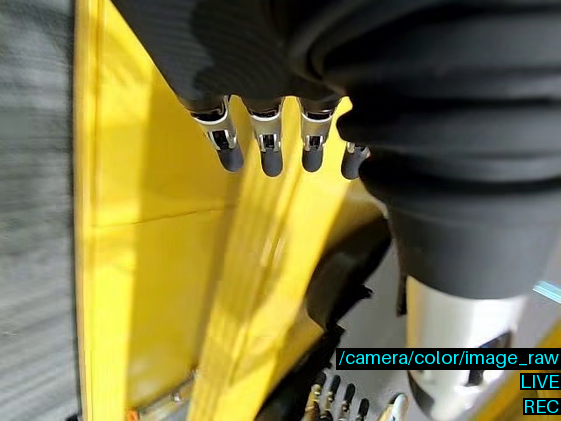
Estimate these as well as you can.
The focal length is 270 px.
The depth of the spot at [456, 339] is 2.9 inches.
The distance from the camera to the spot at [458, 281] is 2.5 inches.
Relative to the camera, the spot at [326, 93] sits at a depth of 3.5 inches.
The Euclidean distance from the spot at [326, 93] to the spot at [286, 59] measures 1.0 inches.
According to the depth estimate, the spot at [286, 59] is 2.7 inches from the camera.
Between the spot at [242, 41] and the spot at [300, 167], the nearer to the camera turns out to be the spot at [242, 41].
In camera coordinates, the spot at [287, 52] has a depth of 2.4 inches.
